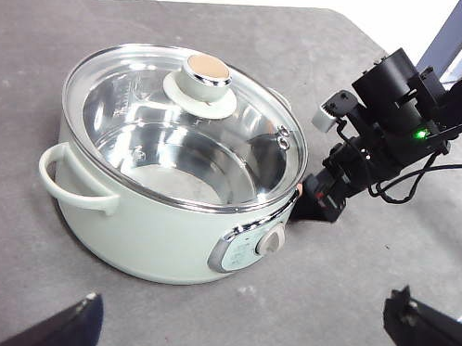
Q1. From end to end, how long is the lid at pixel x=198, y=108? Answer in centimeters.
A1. 23.7 centimeters

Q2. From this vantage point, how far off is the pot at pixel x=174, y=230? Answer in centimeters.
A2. 35.8 centimeters

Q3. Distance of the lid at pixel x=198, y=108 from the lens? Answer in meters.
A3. 0.372 meters

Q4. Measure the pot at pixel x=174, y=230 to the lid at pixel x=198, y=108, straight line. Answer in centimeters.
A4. 11.0 centimeters

